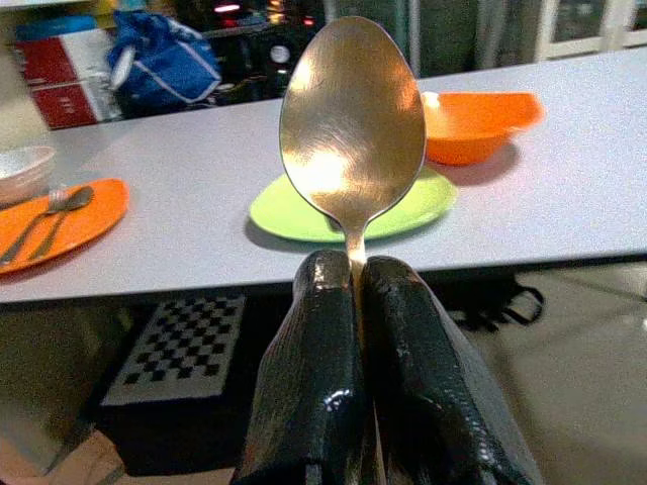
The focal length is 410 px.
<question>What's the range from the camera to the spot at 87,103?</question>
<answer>40.6 inches.</answer>
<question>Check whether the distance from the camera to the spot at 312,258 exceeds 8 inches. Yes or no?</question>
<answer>no</answer>
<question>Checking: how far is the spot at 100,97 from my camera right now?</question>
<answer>I'd say 40.9 inches.</answer>
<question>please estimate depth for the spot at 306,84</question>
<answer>Approximately 4.7 inches.</answer>
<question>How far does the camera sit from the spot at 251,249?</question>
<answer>Roughly 15.9 inches from the viewpoint.</answer>
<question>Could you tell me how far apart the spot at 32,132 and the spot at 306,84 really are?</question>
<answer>I'd say 46.3 inches.</answer>
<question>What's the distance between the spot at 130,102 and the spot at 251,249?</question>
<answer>It comes to 34.6 inches.</answer>
